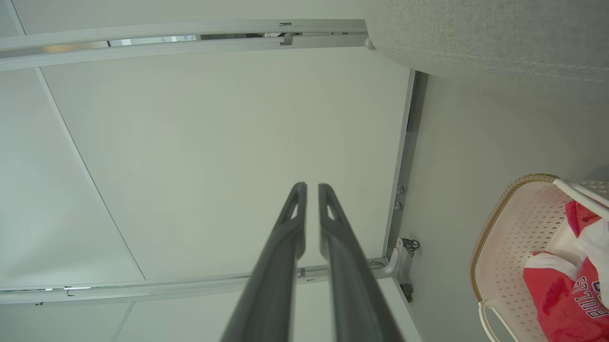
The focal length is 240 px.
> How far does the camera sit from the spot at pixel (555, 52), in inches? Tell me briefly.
Around 5.4in.
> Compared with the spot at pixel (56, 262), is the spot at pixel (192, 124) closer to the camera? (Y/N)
Y
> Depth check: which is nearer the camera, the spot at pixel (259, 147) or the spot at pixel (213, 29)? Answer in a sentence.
The closer one is the spot at pixel (213, 29).
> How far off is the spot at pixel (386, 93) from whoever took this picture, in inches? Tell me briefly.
31.4in.
